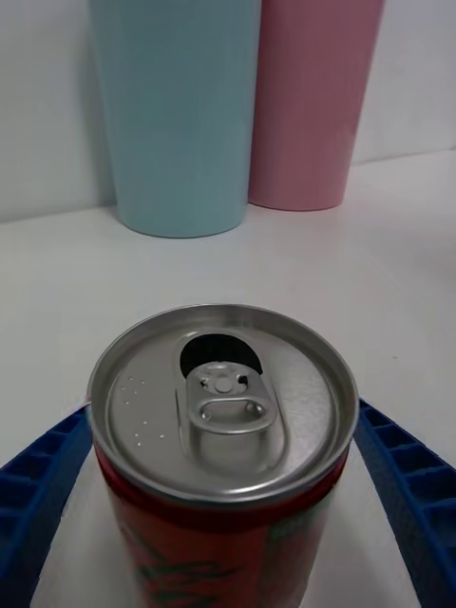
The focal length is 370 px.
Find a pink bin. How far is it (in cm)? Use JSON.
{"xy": [310, 104], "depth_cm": 40.3}
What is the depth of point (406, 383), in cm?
21.5
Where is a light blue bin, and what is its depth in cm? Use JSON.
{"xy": [177, 114], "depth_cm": 32.8}
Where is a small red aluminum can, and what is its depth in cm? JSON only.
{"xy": [222, 427], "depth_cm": 6.8}
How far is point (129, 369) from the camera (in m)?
0.080
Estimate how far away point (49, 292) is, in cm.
29.9
